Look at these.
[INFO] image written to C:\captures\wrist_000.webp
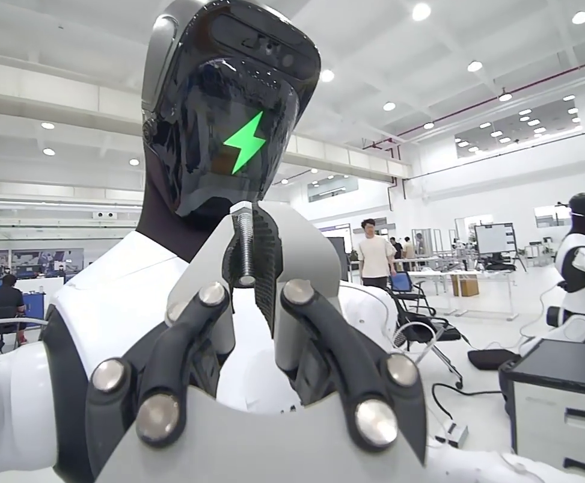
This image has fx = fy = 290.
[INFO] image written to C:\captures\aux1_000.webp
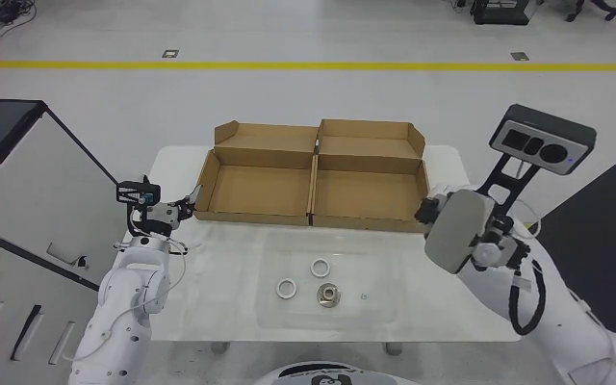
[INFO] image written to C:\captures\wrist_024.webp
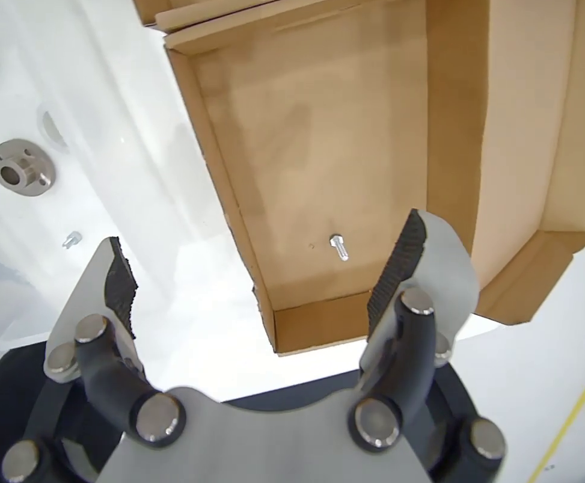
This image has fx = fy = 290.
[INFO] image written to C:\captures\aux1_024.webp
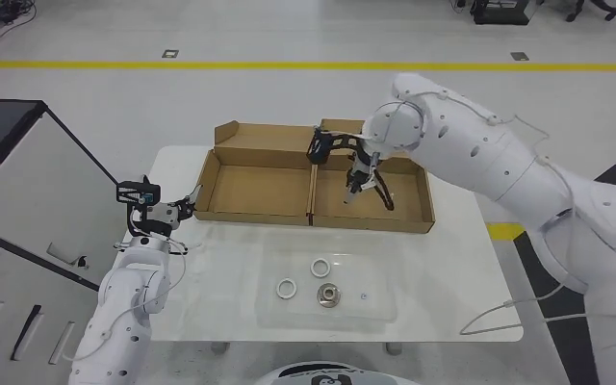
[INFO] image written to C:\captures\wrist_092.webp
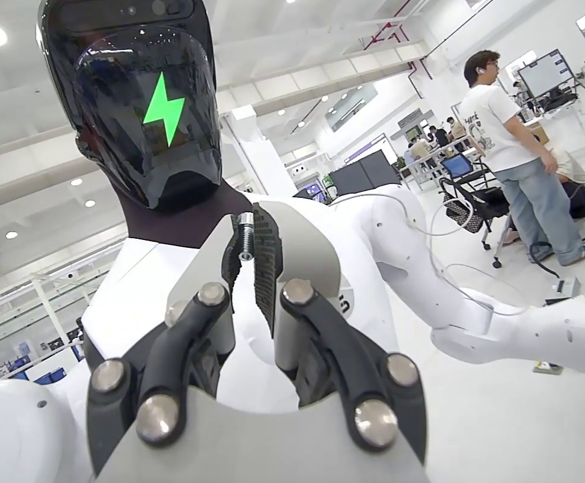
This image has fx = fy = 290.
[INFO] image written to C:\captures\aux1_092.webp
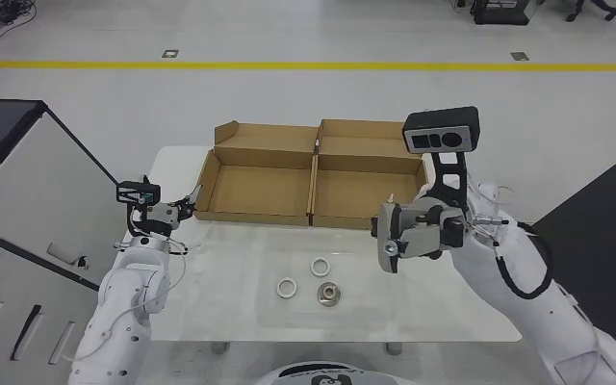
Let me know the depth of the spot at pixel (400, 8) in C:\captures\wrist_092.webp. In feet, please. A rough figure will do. Approx. 20ft
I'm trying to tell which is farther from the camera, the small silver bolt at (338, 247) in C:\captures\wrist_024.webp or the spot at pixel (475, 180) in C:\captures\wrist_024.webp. The small silver bolt at (338, 247) in C:\captures\wrist_024.webp
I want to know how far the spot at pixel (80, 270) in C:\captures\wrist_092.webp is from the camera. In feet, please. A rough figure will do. Approx. 18ft
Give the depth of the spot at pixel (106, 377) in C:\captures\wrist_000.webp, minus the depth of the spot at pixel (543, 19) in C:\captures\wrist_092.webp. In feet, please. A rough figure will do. -16ft
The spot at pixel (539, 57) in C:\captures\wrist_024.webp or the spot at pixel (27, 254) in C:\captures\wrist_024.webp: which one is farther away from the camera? The spot at pixel (27, 254) in C:\captures\wrist_024.webp
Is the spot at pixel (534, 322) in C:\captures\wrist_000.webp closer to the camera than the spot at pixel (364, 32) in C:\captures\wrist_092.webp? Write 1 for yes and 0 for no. 1
